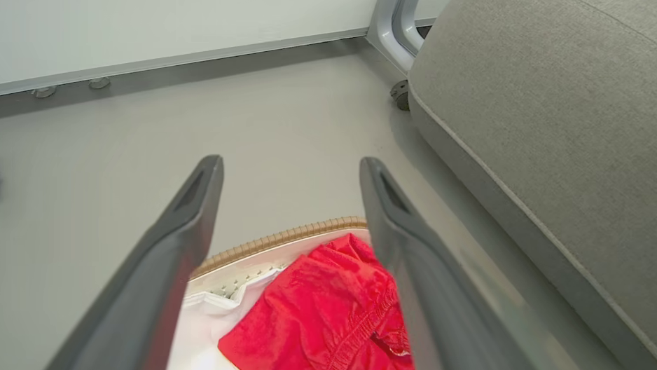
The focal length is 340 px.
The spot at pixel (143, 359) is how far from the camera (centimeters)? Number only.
5.6
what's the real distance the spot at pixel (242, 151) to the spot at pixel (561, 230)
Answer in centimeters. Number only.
43.8
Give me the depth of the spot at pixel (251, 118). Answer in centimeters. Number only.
60.3
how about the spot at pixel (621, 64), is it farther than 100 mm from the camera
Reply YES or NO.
YES.
